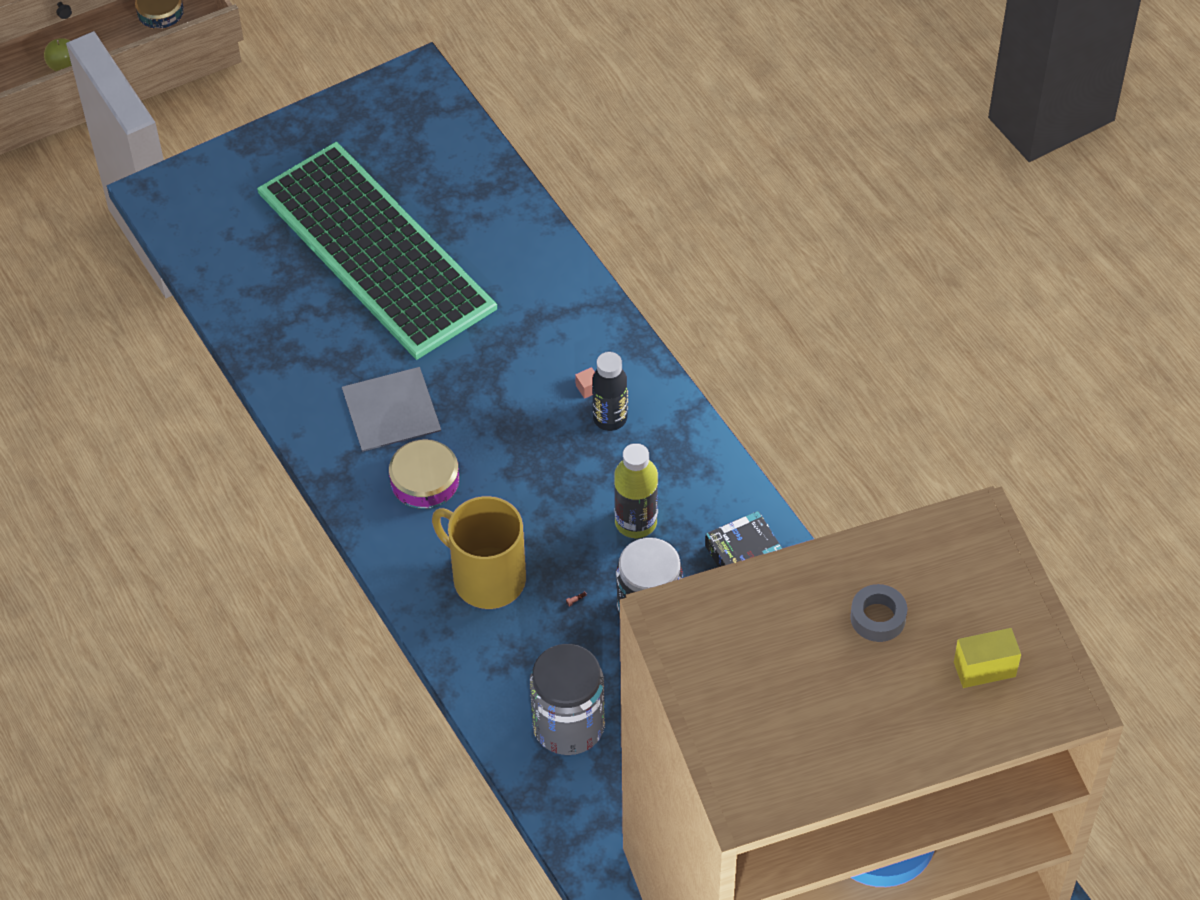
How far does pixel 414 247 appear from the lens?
11.576ft

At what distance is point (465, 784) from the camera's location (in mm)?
4150

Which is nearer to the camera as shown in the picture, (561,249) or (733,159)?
(561,249)

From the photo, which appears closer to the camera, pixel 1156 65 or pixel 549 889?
pixel 549 889

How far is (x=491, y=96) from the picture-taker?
195.00 inches

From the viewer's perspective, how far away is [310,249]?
3.547m

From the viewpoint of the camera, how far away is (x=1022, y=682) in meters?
2.545

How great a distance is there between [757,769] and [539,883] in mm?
1615

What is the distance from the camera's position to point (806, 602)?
2.598 metres

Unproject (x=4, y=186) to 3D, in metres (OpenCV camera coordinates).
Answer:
(-1.074, -0.475, 4.845)

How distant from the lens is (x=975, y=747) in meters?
2.506

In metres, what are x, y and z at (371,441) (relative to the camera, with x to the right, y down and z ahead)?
(-0.286, -0.011, 3.366)

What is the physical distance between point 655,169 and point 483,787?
4.185 feet

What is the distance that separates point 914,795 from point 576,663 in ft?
2.110

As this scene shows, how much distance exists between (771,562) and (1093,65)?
7.672ft

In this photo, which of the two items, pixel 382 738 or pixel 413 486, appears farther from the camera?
pixel 382 738

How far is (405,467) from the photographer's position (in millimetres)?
3305
